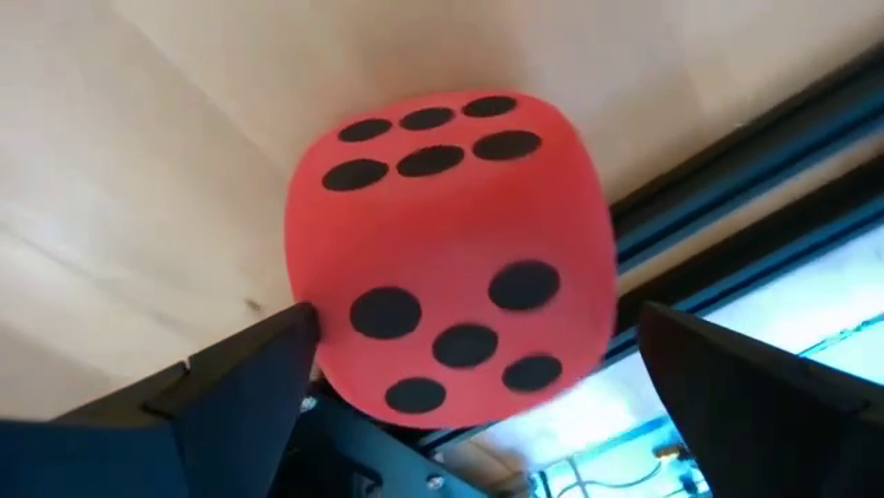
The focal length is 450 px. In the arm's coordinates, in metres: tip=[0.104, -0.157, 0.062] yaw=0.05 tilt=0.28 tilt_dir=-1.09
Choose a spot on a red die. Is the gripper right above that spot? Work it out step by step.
Red die: at (449, 241)
Going straight down, the gripper lands at: (482, 324)
Offset right in the picture ≈ -0.008 m
Offset up in the picture ≈ 0.020 m
Picture right, in the arm's axes = (cos(yaw), sin(yaw)) = (cos(0.05), sin(0.05)) = (0.999, 0.050)
Picture up, in the arm's axes = (-sin(yaw), cos(yaw)) = (-0.050, 0.999)
Move = offset right * picture right + offset up * picture up = -0.008 * (0.999, 0.050) + 0.020 * (-0.050, 0.999) = (-0.009, 0.020) m
Target = tip + move = (0.104, -0.157) + (-0.009, 0.020) = (0.095, -0.137) m
Length of the move = sqrt((-0.009)^2 + 0.020^2) = 0.022 m
Lined up (within 0.02 m)? 0.022 >= 0.02, so no
